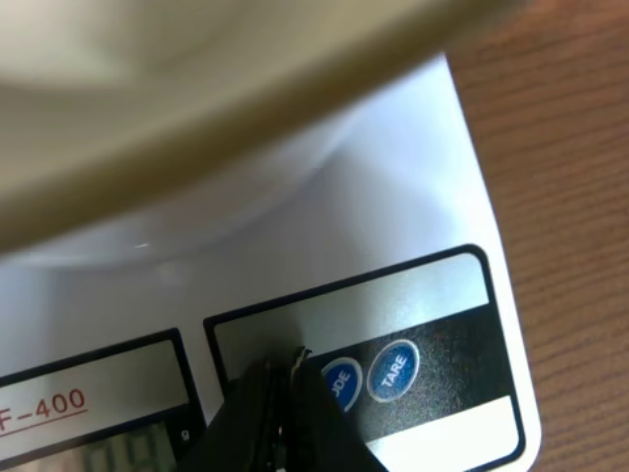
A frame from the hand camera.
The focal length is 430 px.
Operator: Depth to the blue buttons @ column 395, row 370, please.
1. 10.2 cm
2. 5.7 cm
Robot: 1.
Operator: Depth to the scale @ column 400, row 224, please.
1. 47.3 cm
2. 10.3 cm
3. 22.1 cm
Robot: 2.
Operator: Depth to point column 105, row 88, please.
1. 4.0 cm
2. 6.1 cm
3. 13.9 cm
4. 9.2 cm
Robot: 4.
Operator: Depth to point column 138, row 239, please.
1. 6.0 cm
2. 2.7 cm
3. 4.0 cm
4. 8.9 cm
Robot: 4.
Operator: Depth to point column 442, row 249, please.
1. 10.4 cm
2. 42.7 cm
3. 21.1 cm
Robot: 1.
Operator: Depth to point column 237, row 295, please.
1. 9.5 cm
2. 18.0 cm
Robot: 1.
